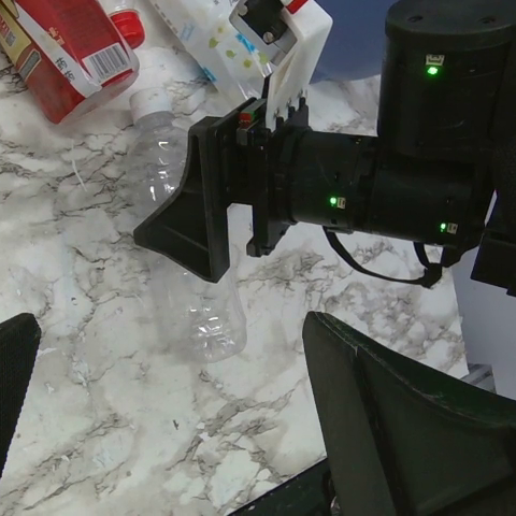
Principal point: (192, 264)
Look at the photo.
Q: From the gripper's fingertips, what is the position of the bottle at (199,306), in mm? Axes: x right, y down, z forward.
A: (13, 19, 260)
